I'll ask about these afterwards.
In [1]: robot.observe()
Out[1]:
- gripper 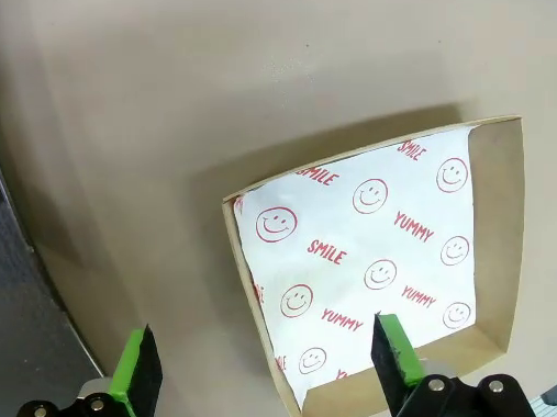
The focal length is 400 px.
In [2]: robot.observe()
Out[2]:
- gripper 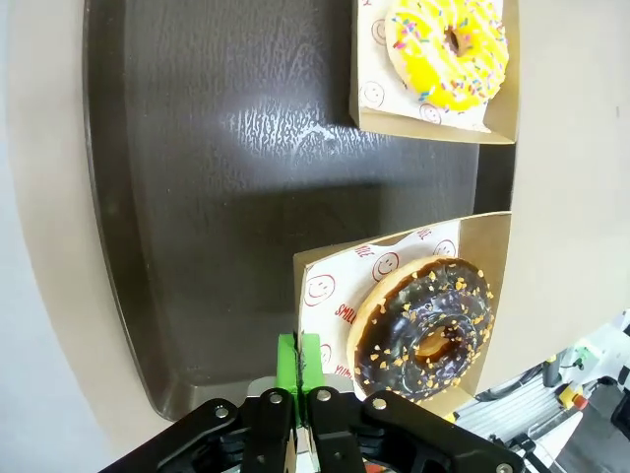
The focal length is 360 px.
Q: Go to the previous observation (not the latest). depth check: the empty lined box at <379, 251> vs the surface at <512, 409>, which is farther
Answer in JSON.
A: {"estimate": "empty lined box at <379, 251>"}
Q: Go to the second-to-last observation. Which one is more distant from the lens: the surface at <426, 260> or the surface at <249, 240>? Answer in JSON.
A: {"estimate": "surface at <426, 260>"}
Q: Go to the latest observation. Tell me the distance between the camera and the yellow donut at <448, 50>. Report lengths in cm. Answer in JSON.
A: {"estimate_cm": 18.1}
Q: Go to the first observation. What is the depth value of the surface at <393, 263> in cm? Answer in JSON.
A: {"estimate_cm": 19.7}
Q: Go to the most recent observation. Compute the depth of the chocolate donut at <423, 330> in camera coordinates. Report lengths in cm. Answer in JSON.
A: {"estimate_cm": 15.9}
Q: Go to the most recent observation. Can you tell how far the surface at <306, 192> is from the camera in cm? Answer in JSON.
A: {"estimate_cm": 23.2}
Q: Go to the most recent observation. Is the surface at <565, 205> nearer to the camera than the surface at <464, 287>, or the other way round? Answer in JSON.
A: {"estimate": "surface at <464, 287>"}
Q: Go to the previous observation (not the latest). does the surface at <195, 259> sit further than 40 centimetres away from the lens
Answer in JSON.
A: {"estimate": false}
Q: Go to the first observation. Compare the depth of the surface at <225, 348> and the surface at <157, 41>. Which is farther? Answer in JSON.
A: {"estimate": "surface at <225, 348>"}
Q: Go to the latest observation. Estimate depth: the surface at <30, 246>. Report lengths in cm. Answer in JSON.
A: {"estimate_cm": 18.6}
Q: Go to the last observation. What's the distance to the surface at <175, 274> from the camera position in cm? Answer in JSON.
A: {"estimate_cm": 22.4}
